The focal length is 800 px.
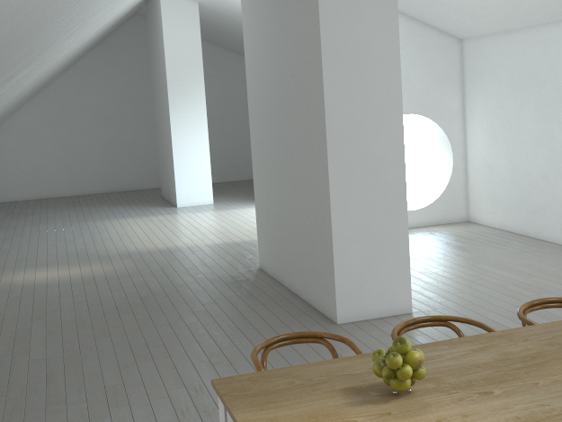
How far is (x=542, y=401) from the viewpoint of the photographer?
2.83m

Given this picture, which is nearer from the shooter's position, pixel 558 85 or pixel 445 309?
pixel 445 309

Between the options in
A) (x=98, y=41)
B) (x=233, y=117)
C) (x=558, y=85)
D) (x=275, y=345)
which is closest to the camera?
(x=275, y=345)

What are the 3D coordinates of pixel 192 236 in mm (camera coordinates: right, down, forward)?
(-1300, 370, 11884)

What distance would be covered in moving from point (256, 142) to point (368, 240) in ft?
8.28

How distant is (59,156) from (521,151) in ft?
38.8

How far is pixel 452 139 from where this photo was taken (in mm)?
11336

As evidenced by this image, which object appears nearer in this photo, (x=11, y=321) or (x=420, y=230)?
(x=11, y=321)

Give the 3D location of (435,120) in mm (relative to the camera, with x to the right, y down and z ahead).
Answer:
(2200, -1292, 11222)

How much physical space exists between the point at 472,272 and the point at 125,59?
12.5m

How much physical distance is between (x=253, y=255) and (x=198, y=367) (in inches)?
166

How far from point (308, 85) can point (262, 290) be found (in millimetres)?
2360

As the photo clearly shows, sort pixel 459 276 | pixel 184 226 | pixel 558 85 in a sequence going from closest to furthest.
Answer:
pixel 459 276 < pixel 558 85 < pixel 184 226

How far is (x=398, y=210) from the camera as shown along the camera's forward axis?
6.84m

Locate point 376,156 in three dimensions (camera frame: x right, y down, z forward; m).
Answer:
(0.81, -0.47, 6.72)

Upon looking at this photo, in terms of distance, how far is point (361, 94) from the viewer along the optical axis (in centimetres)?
662

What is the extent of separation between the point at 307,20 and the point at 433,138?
1953cm

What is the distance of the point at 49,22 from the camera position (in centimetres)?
612

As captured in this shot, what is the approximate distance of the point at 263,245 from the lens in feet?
29.6

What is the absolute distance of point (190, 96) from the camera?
1516cm

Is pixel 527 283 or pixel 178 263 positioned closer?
pixel 527 283

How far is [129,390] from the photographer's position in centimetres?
559

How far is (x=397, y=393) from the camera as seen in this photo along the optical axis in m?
3.01
